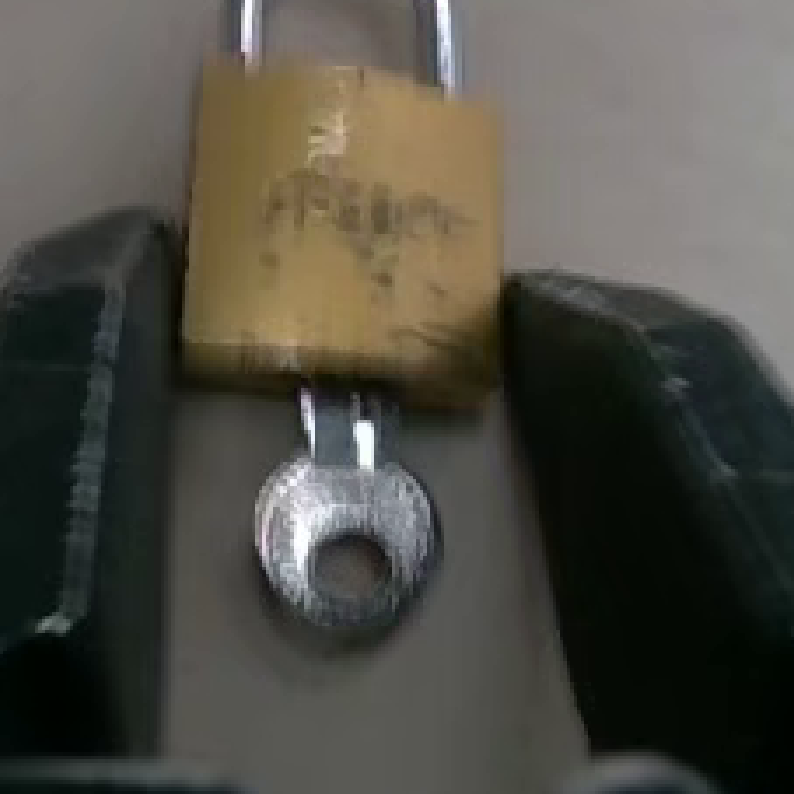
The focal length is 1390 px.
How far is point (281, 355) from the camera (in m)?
0.095
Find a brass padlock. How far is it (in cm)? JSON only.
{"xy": [341, 180], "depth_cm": 10.0}
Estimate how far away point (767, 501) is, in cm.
6.8
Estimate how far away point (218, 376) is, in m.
0.099
